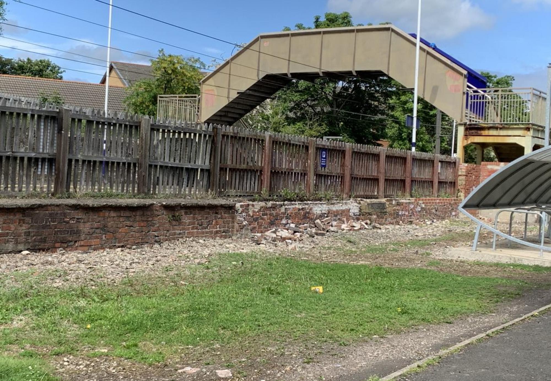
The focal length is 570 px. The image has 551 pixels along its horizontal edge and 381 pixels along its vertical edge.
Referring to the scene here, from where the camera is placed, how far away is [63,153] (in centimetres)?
937

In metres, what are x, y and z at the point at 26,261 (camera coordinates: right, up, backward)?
(-3.50, -0.99, -7.94)

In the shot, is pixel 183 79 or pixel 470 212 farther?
pixel 183 79

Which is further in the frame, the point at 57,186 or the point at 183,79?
the point at 183,79

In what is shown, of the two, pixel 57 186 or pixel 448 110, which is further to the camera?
pixel 448 110

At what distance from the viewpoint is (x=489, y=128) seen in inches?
839

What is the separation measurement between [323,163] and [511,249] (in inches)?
198

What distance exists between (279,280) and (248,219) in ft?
13.8

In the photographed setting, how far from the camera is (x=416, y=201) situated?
703 inches

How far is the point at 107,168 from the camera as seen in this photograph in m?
10.1

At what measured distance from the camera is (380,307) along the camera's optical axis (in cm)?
669

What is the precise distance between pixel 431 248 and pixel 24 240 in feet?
27.8

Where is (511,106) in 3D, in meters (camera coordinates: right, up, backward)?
(8.72, 3.08, -20.91)

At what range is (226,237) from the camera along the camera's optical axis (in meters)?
11.6

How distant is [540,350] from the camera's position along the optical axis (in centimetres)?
525

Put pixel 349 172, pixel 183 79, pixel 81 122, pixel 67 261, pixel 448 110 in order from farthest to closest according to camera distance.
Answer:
1. pixel 183 79
2. pixel 448 110
3. pixel 349 172
4. pixel 81 122
5. pixel 67 261

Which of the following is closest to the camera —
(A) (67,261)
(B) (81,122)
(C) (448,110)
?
(A) (67,261)

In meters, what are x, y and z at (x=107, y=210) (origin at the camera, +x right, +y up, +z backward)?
(-2.81, -0.34, -9.42)

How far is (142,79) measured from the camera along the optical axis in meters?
37.7

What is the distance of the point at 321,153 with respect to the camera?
14.6 metres

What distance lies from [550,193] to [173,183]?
10083 mm

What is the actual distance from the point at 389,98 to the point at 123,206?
26404 mm

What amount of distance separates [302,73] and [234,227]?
11539mm
